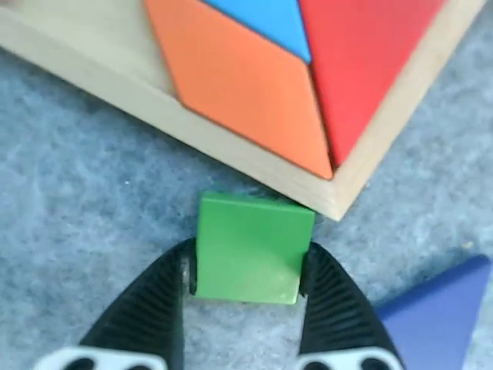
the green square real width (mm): 34
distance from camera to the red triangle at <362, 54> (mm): 91
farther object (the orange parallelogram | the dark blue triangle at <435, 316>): dark blue triangle
